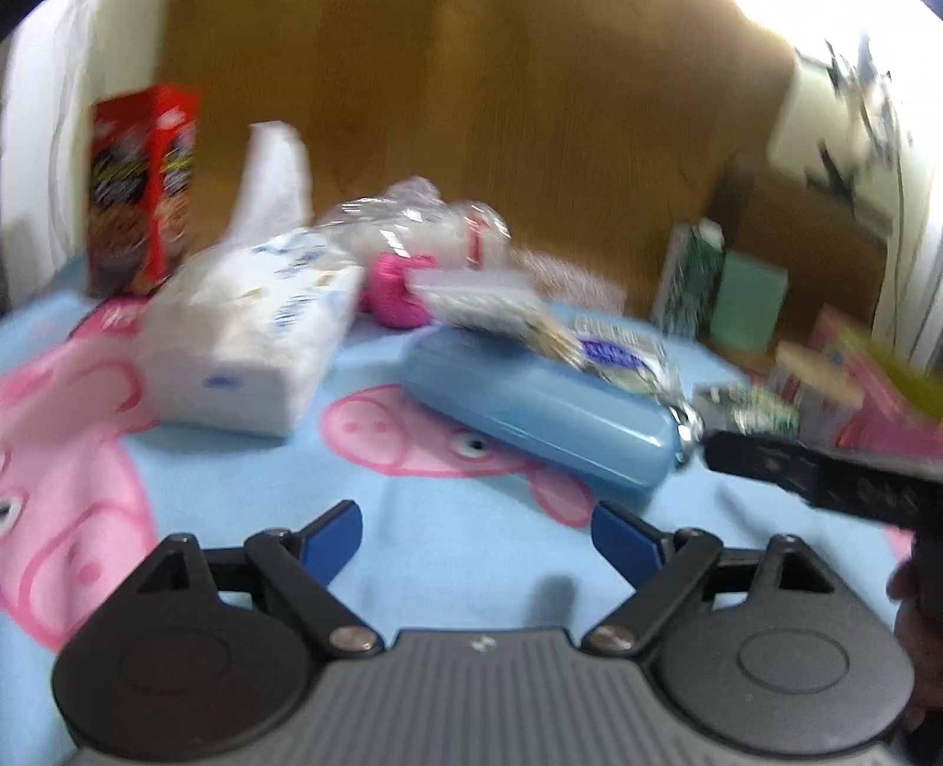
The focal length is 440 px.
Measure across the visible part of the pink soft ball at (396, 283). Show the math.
Real span ≈ 5.5 cm
Opposite edges: (395, 330), (398, 254)
Span in the image = √((398 − 395)² + (330 − 254)²) = 76 px
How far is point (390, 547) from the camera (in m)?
0.156
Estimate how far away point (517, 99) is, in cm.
37.2
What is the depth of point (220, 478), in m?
0.160
